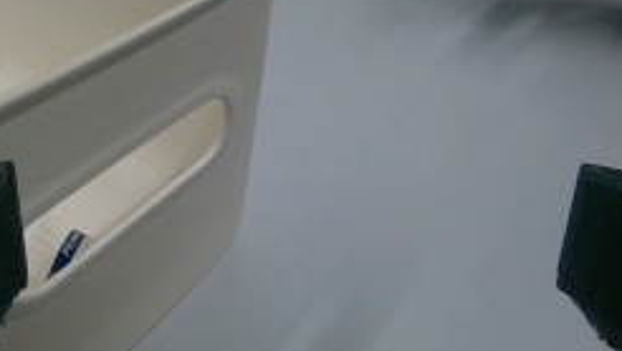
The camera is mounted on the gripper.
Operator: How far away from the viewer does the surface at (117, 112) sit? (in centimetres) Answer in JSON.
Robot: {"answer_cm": 12.4}
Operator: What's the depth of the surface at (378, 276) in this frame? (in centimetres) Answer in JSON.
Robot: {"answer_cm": 26.4}
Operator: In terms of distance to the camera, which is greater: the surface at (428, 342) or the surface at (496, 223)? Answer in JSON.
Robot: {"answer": "surface at (496, 223)"}
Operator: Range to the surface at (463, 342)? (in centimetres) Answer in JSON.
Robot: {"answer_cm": 24.7}
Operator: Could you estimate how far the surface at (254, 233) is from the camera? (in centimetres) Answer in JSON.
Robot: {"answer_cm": 27.1}
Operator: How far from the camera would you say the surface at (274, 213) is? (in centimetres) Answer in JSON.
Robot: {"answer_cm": 28.2}
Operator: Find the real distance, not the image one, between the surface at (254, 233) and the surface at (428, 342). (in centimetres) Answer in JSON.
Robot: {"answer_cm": 9.2}
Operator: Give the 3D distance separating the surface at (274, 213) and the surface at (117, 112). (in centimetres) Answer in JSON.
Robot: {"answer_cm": 16.4}
